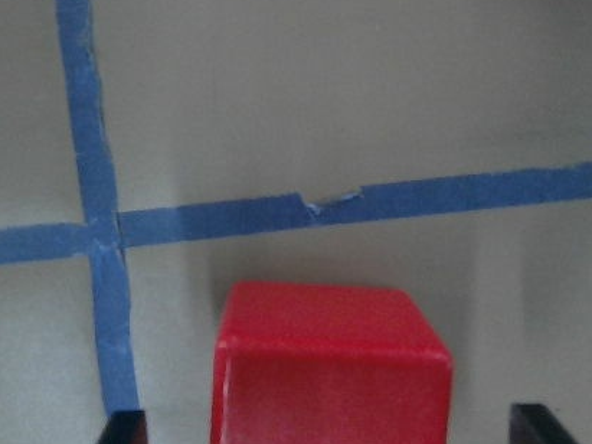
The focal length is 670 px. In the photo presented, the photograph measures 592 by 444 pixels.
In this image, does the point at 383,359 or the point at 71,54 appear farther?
the point at 71,54

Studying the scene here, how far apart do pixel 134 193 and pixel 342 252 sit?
0.192ft

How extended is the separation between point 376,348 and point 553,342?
0.239 feet

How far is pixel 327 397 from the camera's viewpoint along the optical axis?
5.52 inches

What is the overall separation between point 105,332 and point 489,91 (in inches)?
4.84

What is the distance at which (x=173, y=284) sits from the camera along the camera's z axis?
0.185 m

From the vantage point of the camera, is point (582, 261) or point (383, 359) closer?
point (383, 359)

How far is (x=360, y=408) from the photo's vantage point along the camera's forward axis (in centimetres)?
14.1

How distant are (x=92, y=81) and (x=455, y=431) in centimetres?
13.9

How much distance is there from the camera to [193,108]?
0.177m

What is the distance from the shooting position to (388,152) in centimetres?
18.0

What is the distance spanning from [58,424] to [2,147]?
0.079 metres

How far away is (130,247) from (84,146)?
0.098 feet

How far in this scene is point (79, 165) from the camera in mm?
179

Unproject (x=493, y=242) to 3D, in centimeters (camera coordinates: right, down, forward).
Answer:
(5.4, 0.6, 18.5)

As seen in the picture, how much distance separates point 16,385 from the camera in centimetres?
18.8

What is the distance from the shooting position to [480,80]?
17.7 cm

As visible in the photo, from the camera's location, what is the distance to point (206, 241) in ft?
0.600

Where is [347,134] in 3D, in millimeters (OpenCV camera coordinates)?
(14, -23, 179)

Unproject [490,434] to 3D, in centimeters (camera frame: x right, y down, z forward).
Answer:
(3.8, 4.2, 13.7)

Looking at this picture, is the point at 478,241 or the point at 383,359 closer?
the point at 383,359
